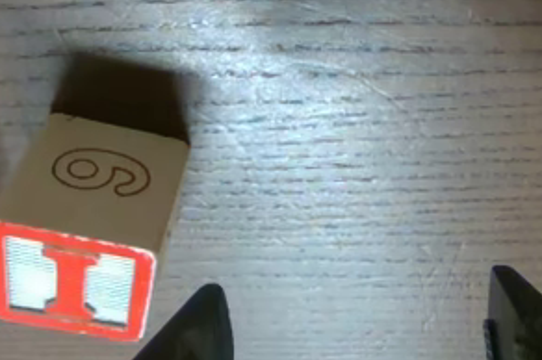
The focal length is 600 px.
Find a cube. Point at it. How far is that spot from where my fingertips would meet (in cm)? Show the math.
Where the fingertips would meet: pixel (340, 326), depth ≈ 9.5 cm
Cube: pixel (80, 218), depth ≈ 10.7 cm
Ahead = object depth - fingertip depth = 10.7 - 9.5 = 1.2 cm
Right of the fingertips ≈ -4.6 cm
Down from the fingertips ≈ -1.5 cm
Total distance = sqrt(ahead^2 + right^2 + down^2) = sqrt(1.2^2 + (-4.6)^2 + (-1.5)^2) = 5.0 cm
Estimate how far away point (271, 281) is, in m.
0.158
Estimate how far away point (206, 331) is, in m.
0.081
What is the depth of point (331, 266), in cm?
15.4
